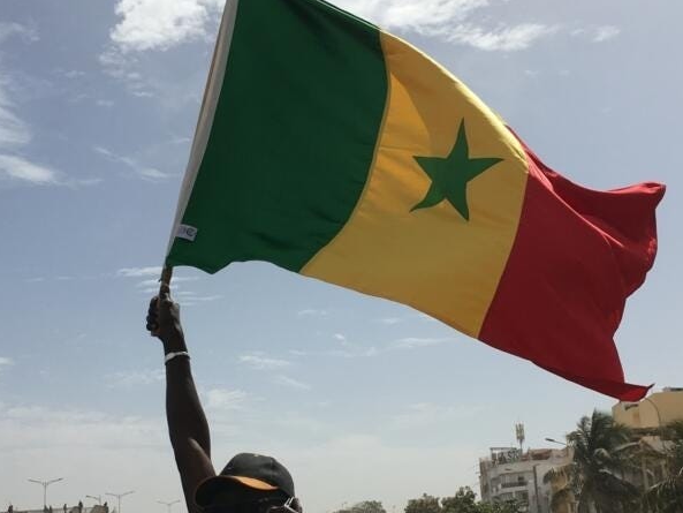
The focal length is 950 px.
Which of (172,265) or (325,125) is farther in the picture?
(325,125)

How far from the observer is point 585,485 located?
203 feet

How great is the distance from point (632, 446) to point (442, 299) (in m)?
58.9

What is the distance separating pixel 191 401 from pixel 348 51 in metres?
3.48

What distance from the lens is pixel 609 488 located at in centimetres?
6105

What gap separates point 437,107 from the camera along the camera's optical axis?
22.1 ft

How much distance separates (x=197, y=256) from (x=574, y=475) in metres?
62.2

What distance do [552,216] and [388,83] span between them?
146 cm

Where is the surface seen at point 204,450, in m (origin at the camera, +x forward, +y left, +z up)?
(3.75, 0.54, -0.77)

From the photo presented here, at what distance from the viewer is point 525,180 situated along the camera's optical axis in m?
6.69

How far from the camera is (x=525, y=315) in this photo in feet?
20.9

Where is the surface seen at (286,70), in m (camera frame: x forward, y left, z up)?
(6.43, 0.37, 1.25)

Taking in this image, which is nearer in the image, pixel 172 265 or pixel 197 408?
pixel 197 408

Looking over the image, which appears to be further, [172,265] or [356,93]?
[356,93]

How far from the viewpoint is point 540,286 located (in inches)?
255

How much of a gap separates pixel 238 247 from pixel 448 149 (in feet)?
5.50

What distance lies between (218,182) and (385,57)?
1584 mm

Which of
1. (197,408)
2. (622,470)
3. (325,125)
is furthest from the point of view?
(622,470)

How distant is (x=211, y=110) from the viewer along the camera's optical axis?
19.4 ft

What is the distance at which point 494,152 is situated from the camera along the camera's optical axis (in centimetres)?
669

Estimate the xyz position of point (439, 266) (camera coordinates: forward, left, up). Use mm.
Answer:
(6515, -663, -70)

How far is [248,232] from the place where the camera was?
6129 millimetres

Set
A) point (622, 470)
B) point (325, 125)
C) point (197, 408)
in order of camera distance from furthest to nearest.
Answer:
1. point (622, 470)
2. point (325, 125)
3. point (197, 408)
